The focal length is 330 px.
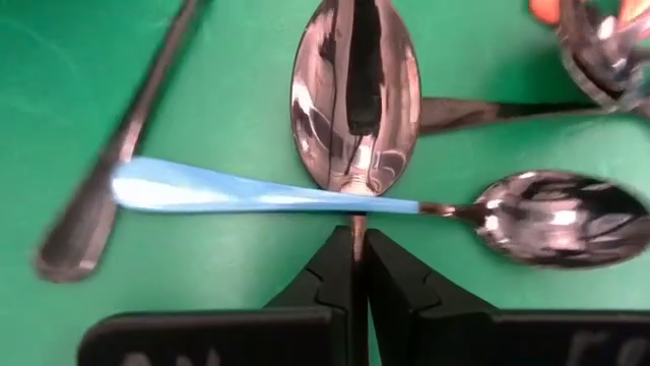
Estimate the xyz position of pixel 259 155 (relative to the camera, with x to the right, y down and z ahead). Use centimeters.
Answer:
(-2.2, -1.0, 10.3)

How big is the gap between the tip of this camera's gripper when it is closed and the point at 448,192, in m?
0.034

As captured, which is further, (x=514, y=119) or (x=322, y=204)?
(x=514, y=119)

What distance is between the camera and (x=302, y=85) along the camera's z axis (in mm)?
100

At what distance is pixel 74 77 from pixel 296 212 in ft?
0.259

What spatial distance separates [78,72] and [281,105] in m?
0.062

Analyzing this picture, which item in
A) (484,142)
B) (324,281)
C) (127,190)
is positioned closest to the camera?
(324,281)

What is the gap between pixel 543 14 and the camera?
0.410ft

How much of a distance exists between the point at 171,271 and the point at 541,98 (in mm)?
139

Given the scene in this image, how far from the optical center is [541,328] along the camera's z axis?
0.035m

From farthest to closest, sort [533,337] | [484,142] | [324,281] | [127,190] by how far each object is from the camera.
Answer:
[484,142] → [127,190] → [324,281] → [533,337]

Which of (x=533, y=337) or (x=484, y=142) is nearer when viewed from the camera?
(x=533, y=337)

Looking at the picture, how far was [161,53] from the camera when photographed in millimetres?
104

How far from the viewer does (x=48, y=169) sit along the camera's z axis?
94mm

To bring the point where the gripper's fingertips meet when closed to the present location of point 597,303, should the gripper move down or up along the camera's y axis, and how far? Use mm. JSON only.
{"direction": "down", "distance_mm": 21}

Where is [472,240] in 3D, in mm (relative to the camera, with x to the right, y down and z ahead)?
(46, 17, 104)

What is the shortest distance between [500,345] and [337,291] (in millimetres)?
34

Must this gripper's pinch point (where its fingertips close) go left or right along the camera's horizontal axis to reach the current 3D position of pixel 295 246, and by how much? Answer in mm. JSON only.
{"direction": "left", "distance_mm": 20}

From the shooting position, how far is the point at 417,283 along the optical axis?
0.068m

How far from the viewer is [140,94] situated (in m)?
0.101

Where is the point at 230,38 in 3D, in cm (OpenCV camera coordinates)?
(-3.3, -4.9, 10.8)

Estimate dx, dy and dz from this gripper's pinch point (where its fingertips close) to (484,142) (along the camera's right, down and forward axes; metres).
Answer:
(0.045, -0.034, 0.005)

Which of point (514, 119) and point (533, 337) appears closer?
point (533, 337)

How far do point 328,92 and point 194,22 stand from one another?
52 millimetres

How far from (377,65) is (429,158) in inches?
1.35

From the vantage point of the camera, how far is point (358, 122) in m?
0.098

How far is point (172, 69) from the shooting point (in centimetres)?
10.4
